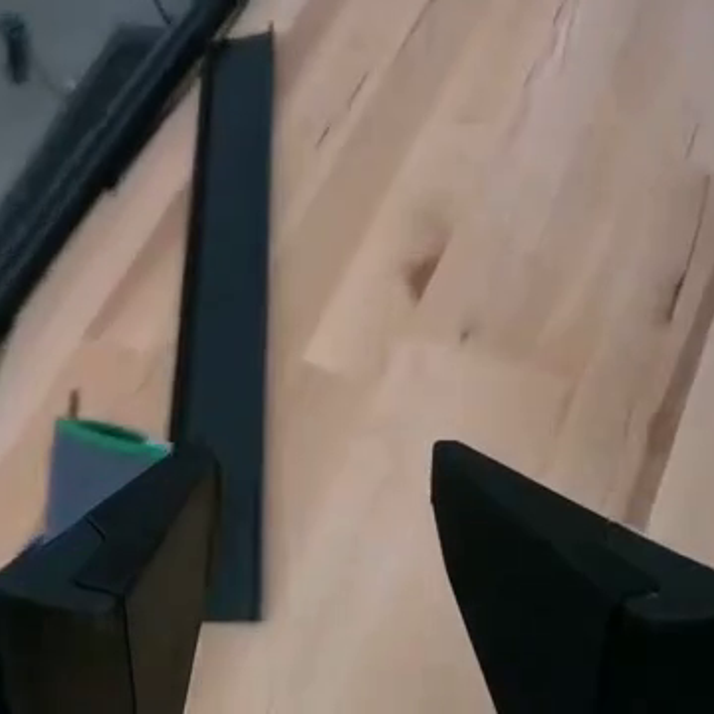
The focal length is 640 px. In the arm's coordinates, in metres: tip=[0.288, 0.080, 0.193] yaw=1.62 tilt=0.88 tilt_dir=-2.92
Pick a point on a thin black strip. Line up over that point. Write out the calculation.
Thin black strip: at (219, 377)
Where the gripper would land: (389, 628)
Error right in the picture: about -0.080 m
Error up in the picture: about 0.129 m
Picture right, in the arm's axes = (cos(yaw), sin(yaw)) = (cos(1.62), sin(1.62)) = (-0.049, 0.999)
Picture up, in the arm's axes = (-sin(yaw), cos(yaw)) = (-0.999, -0.049)
Move = error right * picture right + error up * picture up = -0.080 * (-0.049, 0.999) + 0.129 * (-0.999, -0.049) = (-0.125, -0.086) m
Goal = tip + move = (0.288, 0.080) + (-0.125, -0.086) = (0.163, -0.006) m
Distance to move = sqrt((-0.125)^2 + (-0.086)^2) = 0.152 m
Already lined up (within 0.02 m)? 0.152 >= 0.02, so no
